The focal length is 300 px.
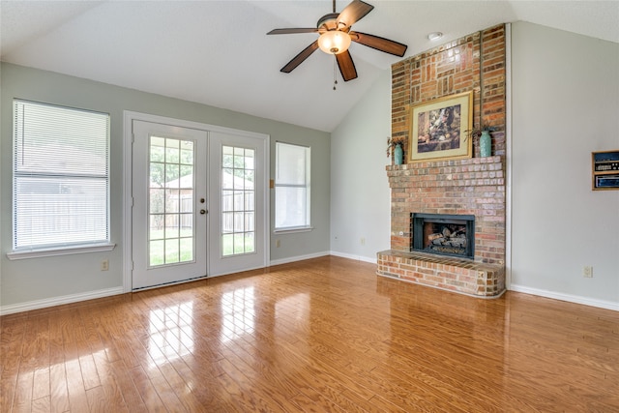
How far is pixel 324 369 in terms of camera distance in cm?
202

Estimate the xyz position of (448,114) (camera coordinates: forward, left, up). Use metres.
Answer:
(4.15, -1.92, 1.27)

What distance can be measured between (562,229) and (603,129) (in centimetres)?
111

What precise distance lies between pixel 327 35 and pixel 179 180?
2.72 m

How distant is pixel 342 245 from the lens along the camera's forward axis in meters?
5.87

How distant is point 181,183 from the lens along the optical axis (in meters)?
4.08

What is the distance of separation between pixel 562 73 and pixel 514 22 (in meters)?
0.87

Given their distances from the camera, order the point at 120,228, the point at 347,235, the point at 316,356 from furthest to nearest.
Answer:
the point at 347,235 > the point at 120,228 > the point at 316,356

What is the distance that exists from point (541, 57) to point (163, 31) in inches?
167

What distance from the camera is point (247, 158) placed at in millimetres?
4797

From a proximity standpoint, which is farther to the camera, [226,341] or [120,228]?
[120,228]

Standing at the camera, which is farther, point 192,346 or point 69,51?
point 69,51

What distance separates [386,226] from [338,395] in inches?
142

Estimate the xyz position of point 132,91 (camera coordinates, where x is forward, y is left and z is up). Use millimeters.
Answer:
(3664, 2165, 1404)

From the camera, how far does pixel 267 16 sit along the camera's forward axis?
3545mm

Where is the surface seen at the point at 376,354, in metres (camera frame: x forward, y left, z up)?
(2.21, -0.50, -1.09)

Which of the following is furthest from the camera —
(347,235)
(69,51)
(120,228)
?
(347,235)

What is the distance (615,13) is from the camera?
2578mm

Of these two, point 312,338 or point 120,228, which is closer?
point 312,338

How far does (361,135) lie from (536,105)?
8.57ft

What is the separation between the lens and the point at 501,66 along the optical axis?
3.70 m

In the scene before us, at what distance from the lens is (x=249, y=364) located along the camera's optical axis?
2.09 m

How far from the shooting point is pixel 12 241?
297cm
